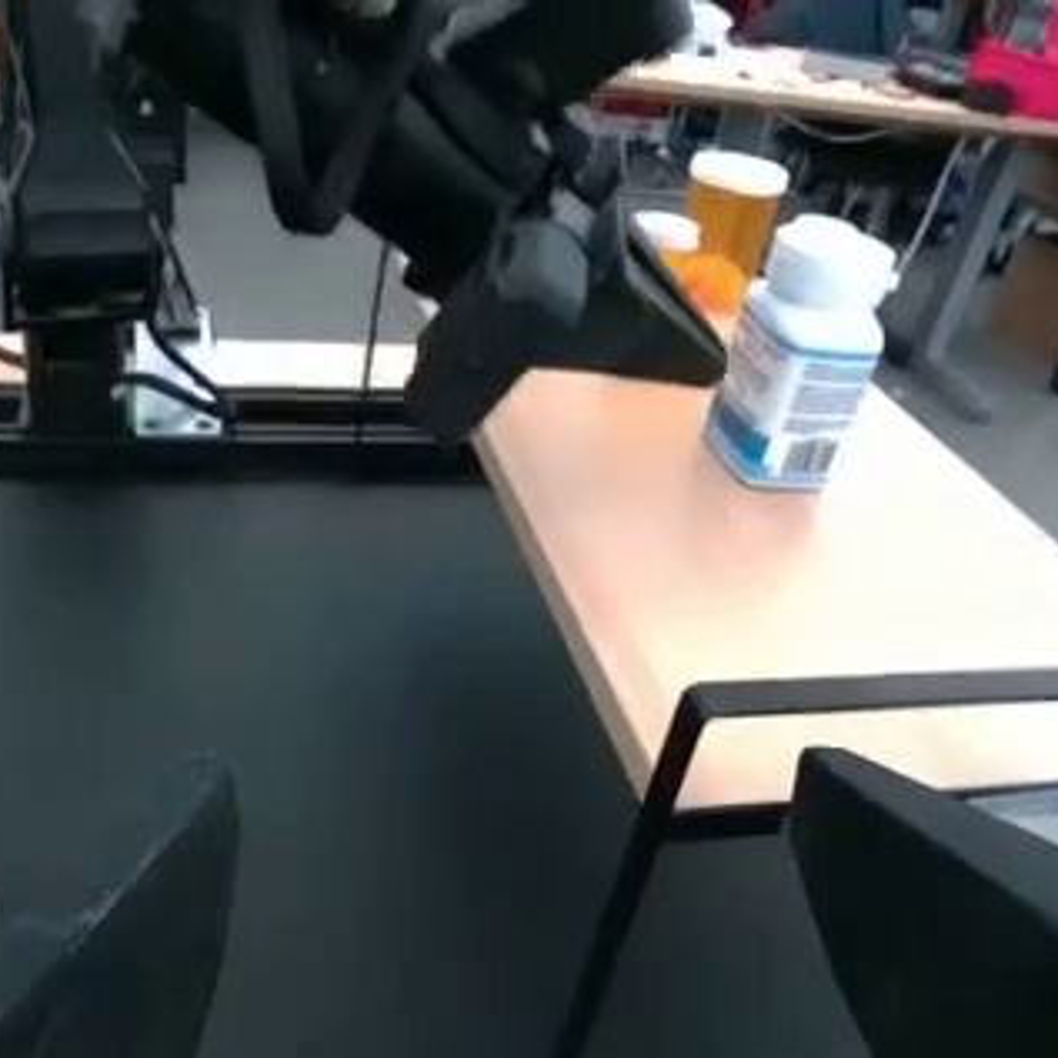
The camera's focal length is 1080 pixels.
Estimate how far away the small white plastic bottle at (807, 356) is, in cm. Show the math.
Actual size ~ 5.1 cm
Edge pixels: (734, 332), (870, 378)
Apparent size = sqrt((870 - 734)**2 + (378 - 332)**2) = 144 px
Depth = focal length * actual size / apparent size = 1080 * 5.1 / 144 = 38.2 cm
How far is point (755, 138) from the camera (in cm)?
322.0
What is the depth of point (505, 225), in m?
0.28
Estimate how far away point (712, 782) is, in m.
0.27
